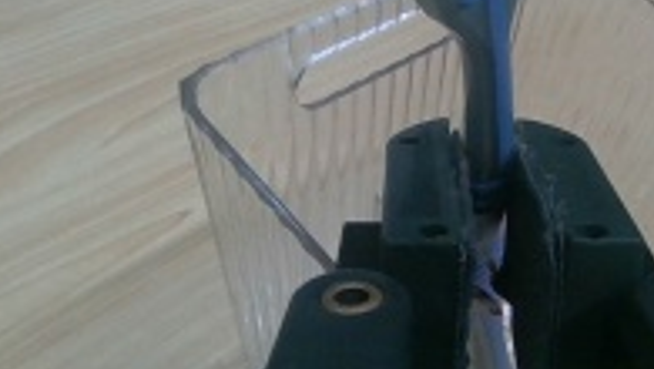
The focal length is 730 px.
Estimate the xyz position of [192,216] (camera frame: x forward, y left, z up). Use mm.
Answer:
(264, 46, -11)

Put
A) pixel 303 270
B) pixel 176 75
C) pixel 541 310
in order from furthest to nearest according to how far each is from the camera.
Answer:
pixel 176 75 > pixel 303 270 > pixel 541 310

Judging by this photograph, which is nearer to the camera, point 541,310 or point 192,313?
point 541,310

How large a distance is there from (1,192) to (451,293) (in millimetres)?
228

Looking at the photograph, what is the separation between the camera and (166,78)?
1.024 ft

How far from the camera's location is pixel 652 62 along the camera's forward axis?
0.17 meters

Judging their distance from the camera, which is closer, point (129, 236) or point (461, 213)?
point (461, 213)

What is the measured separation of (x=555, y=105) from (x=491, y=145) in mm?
117

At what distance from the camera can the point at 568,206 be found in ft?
0.27

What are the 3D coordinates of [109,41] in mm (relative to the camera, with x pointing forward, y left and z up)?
(327, 93, 62)

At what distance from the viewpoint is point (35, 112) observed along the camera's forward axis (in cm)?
29.7

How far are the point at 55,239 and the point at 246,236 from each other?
0.14 meters

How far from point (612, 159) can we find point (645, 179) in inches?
0.45

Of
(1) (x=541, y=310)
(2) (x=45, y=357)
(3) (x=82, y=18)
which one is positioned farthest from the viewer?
(3) (x=82, y=18)

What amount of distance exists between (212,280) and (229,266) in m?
0.08

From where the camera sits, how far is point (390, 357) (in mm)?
65

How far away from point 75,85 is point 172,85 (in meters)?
0.04

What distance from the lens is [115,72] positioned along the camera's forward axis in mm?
314

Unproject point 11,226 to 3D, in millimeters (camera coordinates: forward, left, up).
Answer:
(260, 105, -14)

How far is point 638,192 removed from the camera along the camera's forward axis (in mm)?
190

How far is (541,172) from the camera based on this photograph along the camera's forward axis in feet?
0.30

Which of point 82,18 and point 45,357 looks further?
point 82,18

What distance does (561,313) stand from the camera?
7.8cm
